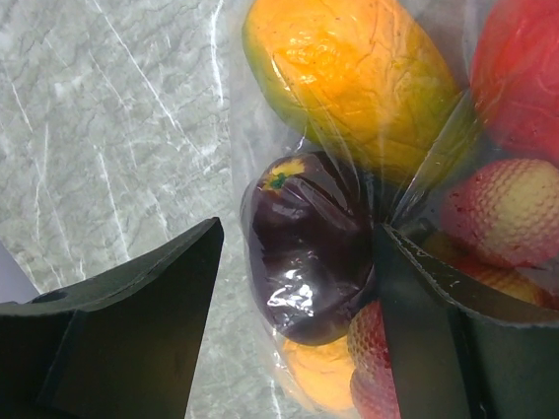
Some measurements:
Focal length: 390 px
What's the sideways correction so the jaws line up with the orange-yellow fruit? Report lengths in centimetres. 1.6 centimetres right.
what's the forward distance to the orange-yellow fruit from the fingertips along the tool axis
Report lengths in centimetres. 3.1 centimetres.
